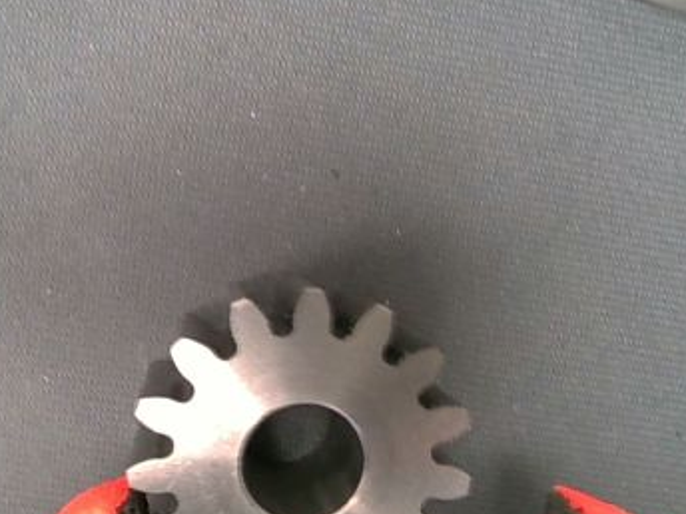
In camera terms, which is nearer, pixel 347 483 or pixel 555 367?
pixel 347 483

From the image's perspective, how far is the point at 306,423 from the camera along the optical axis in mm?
97

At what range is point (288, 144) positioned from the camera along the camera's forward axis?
10.8cm

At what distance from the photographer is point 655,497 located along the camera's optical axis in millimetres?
121

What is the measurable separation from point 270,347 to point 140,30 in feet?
0.155

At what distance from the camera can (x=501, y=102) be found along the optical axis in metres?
0.113

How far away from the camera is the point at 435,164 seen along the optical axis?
112 millimetres

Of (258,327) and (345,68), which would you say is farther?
(345,68)

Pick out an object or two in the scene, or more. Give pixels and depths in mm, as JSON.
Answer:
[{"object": "small shiny toothed metal gear", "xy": [302, 455], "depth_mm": 97}]

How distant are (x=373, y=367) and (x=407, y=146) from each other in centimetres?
3.6

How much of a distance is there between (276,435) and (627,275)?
0.058 metres

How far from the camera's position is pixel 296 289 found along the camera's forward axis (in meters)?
0.109

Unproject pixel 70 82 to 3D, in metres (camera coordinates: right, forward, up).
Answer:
(-0.036, 0.102, 0.023)

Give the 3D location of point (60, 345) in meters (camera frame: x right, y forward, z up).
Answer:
(-0.039, 0.103, -0.012)

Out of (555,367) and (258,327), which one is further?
(555,367)

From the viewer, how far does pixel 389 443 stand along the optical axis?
0.292ft

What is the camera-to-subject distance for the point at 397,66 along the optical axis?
110 mm

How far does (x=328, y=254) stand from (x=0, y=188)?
0.045m
